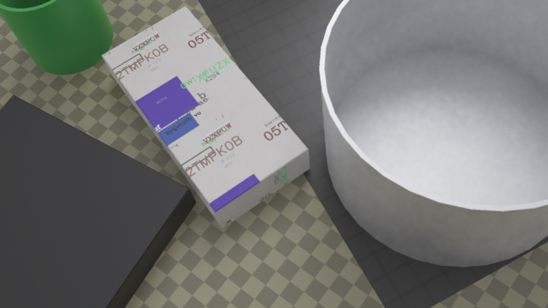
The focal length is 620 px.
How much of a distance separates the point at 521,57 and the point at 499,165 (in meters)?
0.094

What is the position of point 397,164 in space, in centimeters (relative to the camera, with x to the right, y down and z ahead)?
(9.7, 0.8, 48.6)

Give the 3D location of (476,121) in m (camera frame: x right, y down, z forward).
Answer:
(0.162, -0.026, 0.498)

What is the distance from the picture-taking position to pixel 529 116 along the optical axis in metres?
0.496

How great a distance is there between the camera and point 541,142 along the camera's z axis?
0.485 metres

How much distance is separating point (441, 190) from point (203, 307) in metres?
0.199

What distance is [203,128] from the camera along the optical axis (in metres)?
0.481

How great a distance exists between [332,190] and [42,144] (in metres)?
0.232

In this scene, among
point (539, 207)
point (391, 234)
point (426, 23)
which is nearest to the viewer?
point (539, 207)

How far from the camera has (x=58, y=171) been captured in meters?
0.482

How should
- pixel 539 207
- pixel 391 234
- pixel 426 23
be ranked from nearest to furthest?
pixel 539 207
pixel 391 234
pixel 426 23

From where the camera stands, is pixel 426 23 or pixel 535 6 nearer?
pixel 535 6

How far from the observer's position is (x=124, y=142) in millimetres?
522

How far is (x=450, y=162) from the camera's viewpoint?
484 millimetres

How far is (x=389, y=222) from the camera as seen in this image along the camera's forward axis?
1.369ft

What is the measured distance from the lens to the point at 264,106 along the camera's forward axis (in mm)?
486

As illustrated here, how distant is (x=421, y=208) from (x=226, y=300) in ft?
0.542

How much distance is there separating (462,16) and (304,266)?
0.765 feet

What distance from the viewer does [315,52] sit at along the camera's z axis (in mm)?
547

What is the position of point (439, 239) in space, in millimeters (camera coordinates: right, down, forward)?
(108, 56, 405)

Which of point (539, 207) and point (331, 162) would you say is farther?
point (331, 162)

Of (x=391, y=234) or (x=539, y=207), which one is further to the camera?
(x=391, y=234)

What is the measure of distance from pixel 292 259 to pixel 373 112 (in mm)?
139
